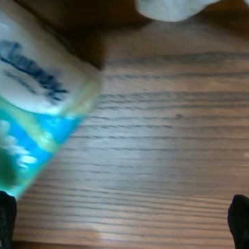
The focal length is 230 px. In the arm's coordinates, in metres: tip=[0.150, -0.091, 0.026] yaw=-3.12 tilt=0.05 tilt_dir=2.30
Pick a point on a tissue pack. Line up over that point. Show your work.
Tissue pack: pixel (1, 97)
Where the gripper would land: (115, 149)
Offset right in the picture ~ -0.042 m
Offset up in the picture ~ 0.045 m
Picture right, in the arm's axes = (cos(yaw), sin(yaw)) = (cos(-3.12), sin(-3.12)) = (-1.000, -0.022)
Picture up, in the arm's axes = (-sin(yaw), cos(yaw)) = (0.022, -1.000)
Move = offset right * picture right + offset up * picture up = -0.042 * (-1.000, -0.022) + 0.045 * (0.022, -1.000) = (0.043, -0.044) m
New position = tip + move = (0.150, -0.091) + (0.043, -0.044) = (0.193, -0.135) m
Distance to move = sqrt(0.043**2 + (-0.044)**2) = 0.062 m
Already lined up (within 0.02 m)? 0.062 >= 0.02, so no
